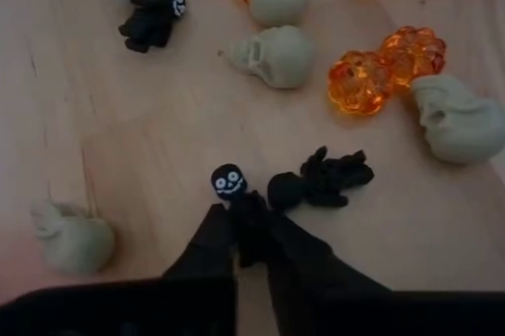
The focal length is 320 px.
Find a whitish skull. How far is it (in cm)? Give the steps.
Location: (467, 123)
Edges: (435, 154), (471, 93)
Size in the image = sqrt((471 - 435)**2 + (154 - 93)**2) = 71 px
Actual size ~ 2.2 cm
Depth = focal length * actual size / size in the image = 320 * 2.2 / 71 = 9.9 cm
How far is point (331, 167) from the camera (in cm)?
11.1
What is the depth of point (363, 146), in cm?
11.8
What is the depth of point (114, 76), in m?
0.139
